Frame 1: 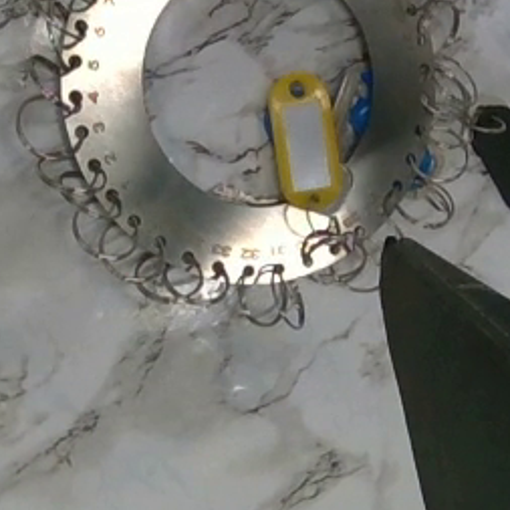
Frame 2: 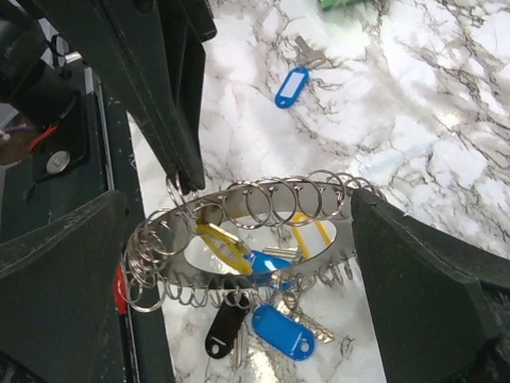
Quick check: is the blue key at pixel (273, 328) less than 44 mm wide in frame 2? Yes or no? Yes.
